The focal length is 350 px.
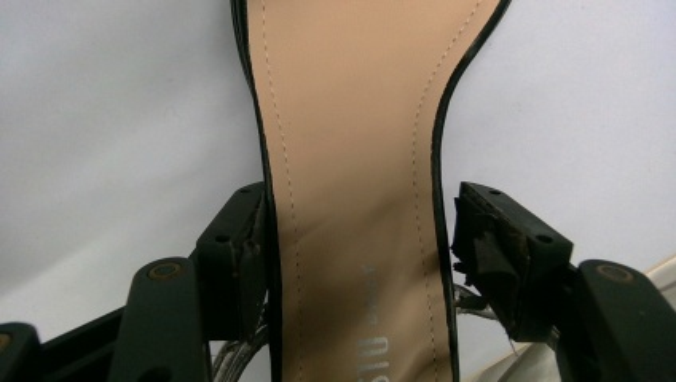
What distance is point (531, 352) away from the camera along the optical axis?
160mm

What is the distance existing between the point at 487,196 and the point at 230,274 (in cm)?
6.5

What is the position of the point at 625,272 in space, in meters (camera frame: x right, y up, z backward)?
(0.056, -0.016, -0.066)

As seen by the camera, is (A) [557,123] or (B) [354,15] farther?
(A) [557,123]

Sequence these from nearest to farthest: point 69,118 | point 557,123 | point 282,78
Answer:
point 282,78 < point 69,118 < point 557,123

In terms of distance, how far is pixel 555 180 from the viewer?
139 mm

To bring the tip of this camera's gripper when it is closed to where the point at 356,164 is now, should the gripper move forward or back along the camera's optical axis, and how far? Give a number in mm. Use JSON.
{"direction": "back", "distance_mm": 28}

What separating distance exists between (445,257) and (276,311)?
1.72 inches

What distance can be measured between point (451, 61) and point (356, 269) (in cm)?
5.8

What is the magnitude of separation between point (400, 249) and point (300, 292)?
0.027 meters

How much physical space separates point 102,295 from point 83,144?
55 millimetres

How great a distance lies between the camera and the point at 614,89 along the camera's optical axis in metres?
0.132

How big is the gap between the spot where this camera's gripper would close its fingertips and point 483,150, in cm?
5.3

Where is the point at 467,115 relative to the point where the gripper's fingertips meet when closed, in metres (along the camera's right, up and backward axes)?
(0.037, 0.034, -0.013)

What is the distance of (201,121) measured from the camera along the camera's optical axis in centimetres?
11.3

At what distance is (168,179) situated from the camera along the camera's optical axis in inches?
4.57

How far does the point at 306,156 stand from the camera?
8.4 cm

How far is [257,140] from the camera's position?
11.7 cm

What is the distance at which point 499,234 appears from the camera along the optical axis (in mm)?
81

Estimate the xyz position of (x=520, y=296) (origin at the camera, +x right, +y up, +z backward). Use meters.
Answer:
(0.039, -0.022, -0.072)

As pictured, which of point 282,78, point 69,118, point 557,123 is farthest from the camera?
point 557,123

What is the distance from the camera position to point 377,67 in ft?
0.274

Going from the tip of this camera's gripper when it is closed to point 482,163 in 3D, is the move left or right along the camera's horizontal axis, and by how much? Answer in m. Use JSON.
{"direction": "right", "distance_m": 0.045}

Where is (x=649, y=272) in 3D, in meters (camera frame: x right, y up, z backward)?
(0.146, -0.039, -0.159)

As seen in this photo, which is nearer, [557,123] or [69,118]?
[69,118]

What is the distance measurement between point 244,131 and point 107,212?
5.4 centimetres

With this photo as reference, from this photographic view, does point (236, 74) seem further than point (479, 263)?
Yes
